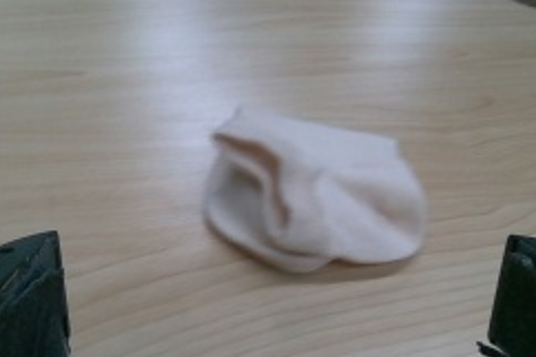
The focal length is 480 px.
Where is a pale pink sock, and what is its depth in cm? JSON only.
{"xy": [313, 198], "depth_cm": 18.8}
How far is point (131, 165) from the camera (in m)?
0.225
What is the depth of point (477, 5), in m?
0.428
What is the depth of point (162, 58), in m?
0.297
